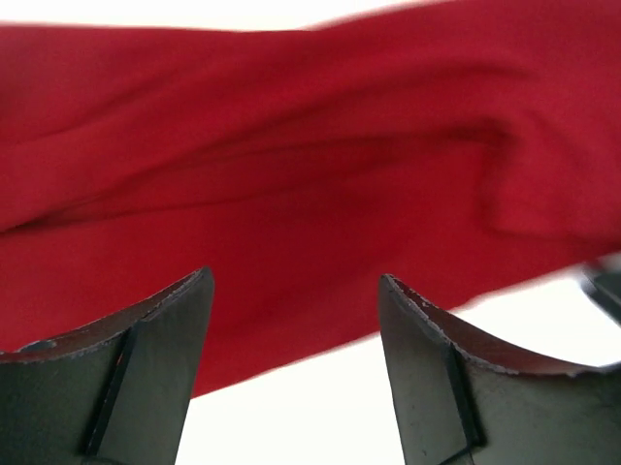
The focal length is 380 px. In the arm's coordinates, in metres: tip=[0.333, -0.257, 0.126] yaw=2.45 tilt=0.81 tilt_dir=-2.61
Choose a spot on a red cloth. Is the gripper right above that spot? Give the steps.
Red cloth: pixel (290, 144)
Spot straight below the gripper: (246, 240)
Gap right in the image ≈ 0.028 m
Gap up in the image ≈ 0.062 m
Image right, in the arm's axes = (cos(yaw), sin(yaw)) = (cos(2.45), sin(2.45)) = (-0.770, 0.638)
Image up, in the arm's axes = (-sin(yaw), cos(yaw)) = (-0.638, -0.770)
Move = gap right × image right + gap up × image up = 0.028 × (-0.770, 0.638) + 0.062 × (-0.638, -0.770) = (-0.061, -0.030) m
New position = tip + move = (0.333, -0.257) + (-0.061, -0.030) = (0.272, -0.287) m
Length of the move = √((-0.061)² + (-0.030)²) = 0.068 m
Lined up (within 0.02 m)? 0.068 ≥ 0.02, so no
